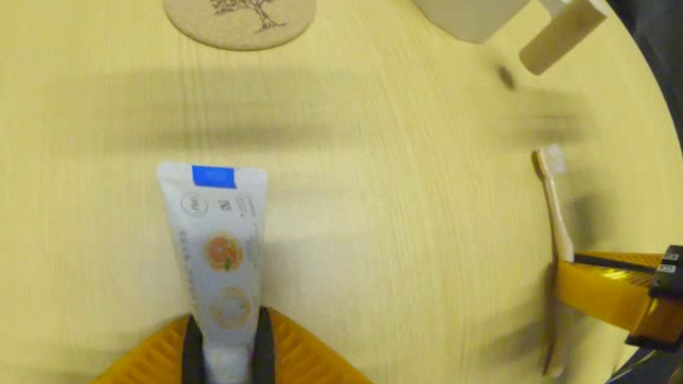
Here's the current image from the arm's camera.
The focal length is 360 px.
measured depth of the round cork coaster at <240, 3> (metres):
0.197
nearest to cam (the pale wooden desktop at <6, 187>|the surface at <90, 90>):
pale wooden desktop at <6, 187>
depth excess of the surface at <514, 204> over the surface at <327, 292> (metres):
0.059
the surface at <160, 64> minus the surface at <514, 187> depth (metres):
-0.065
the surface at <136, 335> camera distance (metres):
0.134
